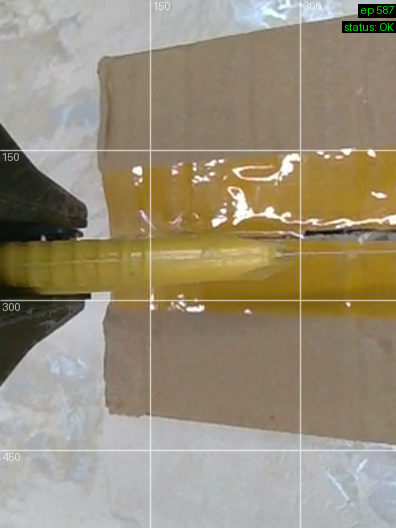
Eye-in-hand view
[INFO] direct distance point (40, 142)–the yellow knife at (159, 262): 11.0 inches
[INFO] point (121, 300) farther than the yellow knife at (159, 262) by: 2.9 inches
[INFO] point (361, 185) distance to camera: 6.3 inches
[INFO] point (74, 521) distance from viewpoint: 14.4 inches
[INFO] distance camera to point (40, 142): 14.6 inches
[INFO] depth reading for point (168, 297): 7.1 inches
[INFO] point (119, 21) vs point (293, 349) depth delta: 7.0 inches
